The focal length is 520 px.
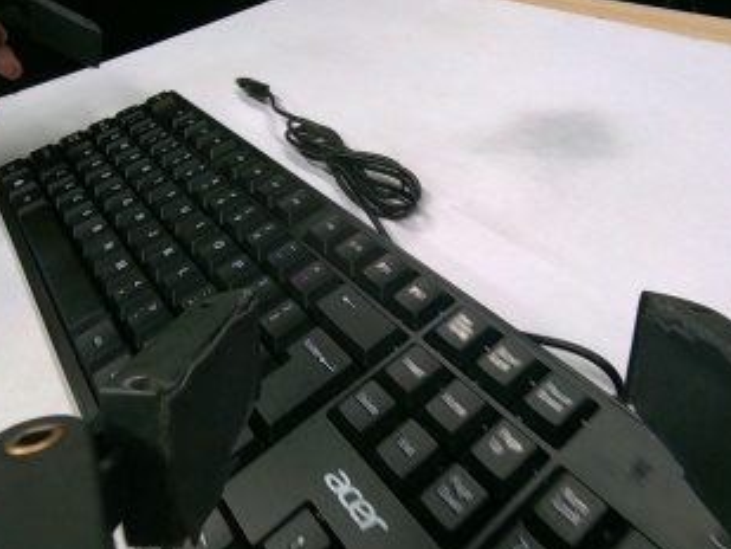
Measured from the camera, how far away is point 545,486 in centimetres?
13.1

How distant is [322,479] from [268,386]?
0.037 metres

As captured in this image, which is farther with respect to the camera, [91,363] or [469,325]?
[91,363]

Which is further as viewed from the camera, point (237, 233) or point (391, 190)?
point (391, 190)

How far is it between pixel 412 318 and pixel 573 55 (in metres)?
0.272

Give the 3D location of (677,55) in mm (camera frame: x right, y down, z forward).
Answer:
(206, -144, 328)

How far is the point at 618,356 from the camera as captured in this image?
0.176m

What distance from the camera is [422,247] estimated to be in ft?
0.774

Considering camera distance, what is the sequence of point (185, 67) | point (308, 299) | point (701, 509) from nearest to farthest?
point (701, 509) < point (308, 299) < point (185, 67)

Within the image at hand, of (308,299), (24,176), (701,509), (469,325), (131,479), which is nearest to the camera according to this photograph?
(131,479)

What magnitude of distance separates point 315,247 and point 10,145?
30.8cm

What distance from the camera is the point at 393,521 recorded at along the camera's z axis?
5.36 inches

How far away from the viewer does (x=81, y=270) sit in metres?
0.238

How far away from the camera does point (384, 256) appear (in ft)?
0.666

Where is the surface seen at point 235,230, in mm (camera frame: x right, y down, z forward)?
(-58, -20, 236)

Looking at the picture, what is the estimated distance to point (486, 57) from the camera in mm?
371

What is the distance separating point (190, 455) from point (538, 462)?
10.0 centimetres

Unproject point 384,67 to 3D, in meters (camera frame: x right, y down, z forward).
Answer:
(0.015, -0.155, 0.386)

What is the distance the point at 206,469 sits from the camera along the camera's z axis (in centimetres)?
7.4

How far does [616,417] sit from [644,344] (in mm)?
66

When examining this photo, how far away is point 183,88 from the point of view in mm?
424

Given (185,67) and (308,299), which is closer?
(308,299)

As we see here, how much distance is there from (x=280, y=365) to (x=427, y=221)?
108mm
